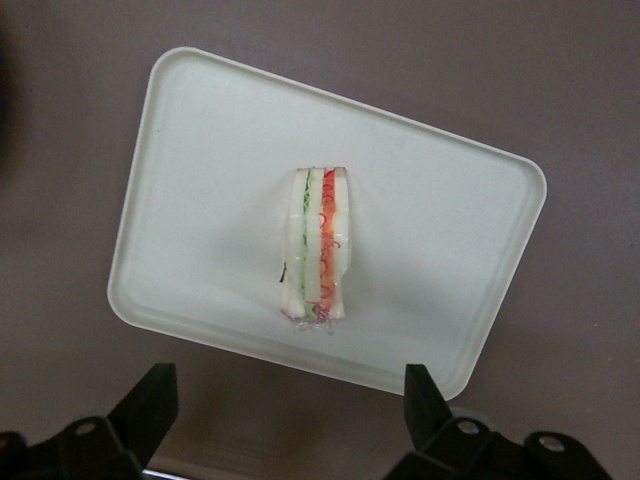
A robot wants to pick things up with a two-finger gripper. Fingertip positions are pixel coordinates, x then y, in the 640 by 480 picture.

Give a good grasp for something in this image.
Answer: [[268, 261], [357, 308]]

